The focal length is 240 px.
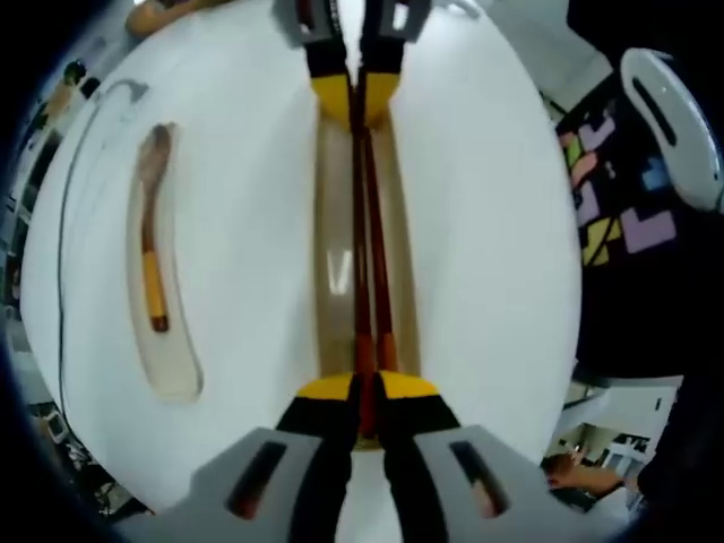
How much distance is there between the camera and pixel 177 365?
0.110m

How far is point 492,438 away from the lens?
4.8 centimetres

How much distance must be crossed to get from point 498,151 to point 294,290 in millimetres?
203

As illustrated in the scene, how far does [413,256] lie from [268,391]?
4.74 inches

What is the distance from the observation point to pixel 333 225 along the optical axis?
5.45 inches

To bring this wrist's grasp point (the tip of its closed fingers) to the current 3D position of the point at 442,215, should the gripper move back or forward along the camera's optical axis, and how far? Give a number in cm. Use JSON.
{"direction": "forward", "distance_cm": 2.6}

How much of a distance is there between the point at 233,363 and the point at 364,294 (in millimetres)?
90

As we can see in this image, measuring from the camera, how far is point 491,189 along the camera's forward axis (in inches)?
6.34

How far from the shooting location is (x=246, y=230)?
5.23 inches

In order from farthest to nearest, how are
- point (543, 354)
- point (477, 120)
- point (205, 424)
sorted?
point (477, 120)
point (543, 354)
point (205, 424)

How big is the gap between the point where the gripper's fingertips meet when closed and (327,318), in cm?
3.1

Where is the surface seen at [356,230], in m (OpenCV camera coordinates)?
(-0.007, -0.022, 0.133)

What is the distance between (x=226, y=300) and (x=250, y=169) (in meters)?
0.090

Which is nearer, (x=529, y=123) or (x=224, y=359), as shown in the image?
(x=224, y=359)

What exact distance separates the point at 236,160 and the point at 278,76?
0.364 ft

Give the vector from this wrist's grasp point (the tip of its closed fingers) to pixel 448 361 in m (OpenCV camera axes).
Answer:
(0.052, 0.007, 0.009)

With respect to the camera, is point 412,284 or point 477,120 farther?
point 477,120

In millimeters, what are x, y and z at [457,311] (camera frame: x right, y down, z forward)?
(56, 26, 140)

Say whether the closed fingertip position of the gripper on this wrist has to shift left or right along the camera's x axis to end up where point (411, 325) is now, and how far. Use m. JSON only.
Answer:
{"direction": "right", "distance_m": 0.025}

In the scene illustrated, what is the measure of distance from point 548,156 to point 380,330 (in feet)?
0.847

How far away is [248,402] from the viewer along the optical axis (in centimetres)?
11.4

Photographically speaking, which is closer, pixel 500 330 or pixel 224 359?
pixel 224 359

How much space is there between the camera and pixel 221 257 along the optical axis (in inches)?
5.04

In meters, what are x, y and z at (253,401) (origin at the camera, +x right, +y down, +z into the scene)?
(-0.069, 0.079, 0.115)

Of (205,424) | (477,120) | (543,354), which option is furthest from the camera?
(477,120)

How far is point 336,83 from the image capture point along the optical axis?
3.97 inches

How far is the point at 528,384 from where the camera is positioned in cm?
13.7
